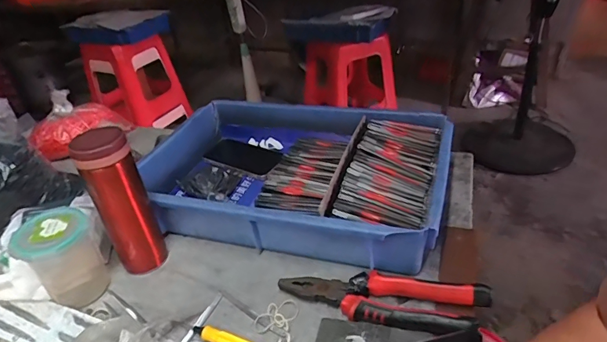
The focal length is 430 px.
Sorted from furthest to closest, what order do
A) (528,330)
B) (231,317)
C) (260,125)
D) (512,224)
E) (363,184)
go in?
(512,224) > (528,330) > (260,125) > (363,184) > (231,317)

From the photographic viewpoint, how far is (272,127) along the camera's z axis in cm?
78.7

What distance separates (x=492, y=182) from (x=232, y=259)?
4.915ft

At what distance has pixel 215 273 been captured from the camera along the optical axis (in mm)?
542

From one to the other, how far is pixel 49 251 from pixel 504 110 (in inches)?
92.18

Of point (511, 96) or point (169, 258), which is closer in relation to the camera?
point (169, 258)

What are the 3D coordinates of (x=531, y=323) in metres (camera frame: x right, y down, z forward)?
(0.628, 0.419, 1.173)

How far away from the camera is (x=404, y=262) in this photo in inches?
19.56

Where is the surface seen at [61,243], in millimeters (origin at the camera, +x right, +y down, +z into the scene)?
(-268, 80, 470)

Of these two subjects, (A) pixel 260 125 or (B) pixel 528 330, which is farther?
(B) pixel 528 330

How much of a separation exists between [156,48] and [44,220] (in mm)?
1936

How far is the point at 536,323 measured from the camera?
1.17m

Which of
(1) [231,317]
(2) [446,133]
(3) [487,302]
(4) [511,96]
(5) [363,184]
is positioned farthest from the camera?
(4) [511,96]

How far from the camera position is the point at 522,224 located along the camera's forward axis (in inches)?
62.73

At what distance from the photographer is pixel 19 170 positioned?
1.942 feet

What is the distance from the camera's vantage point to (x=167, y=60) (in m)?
2.35

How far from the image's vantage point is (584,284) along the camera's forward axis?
4.222 ft

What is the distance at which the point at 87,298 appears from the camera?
1.710ft

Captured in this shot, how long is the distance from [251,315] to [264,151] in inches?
14.38

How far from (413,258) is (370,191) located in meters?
0.10

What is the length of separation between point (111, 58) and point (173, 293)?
1.87 meters

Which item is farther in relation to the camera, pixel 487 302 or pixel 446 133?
pixel 446 133

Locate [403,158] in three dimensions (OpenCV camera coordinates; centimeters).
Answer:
(14.4, -1.8, 61.2)
